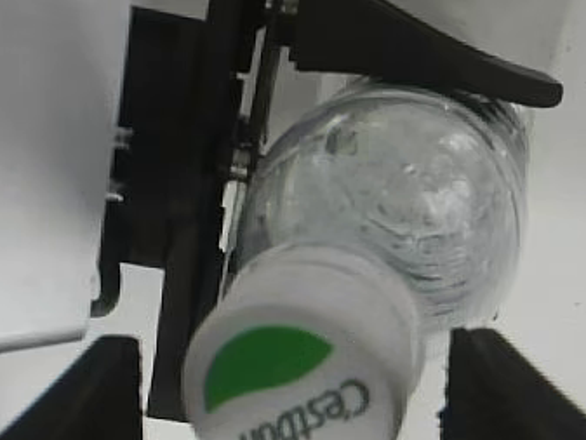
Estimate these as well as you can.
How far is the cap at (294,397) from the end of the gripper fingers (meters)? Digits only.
0.001
